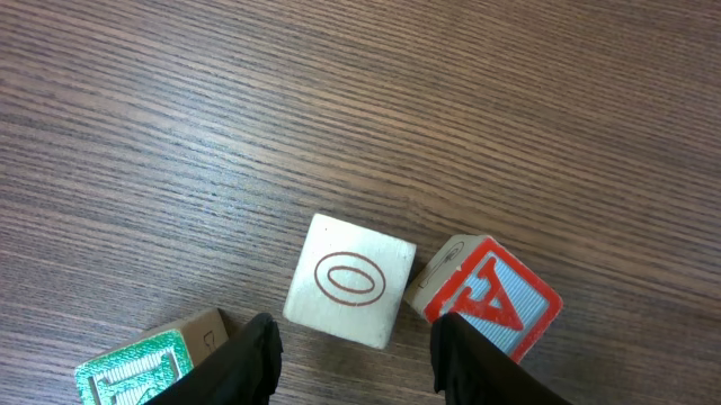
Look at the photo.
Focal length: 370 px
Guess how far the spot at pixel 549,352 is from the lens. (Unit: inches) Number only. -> 5.1
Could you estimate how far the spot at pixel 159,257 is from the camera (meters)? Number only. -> 0.128
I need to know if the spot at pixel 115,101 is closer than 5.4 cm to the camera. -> no
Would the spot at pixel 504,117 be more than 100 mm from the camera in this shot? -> yes
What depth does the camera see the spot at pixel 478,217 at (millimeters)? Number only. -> 134
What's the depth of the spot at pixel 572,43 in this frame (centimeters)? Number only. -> 14.2
